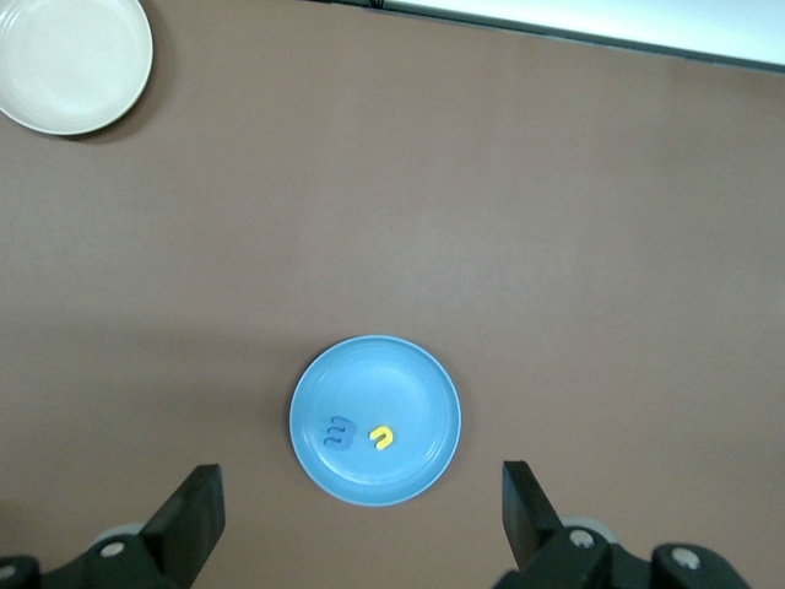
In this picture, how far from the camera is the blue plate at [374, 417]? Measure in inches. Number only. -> 22.1
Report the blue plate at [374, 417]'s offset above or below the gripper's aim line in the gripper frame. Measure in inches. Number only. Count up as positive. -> -5.1
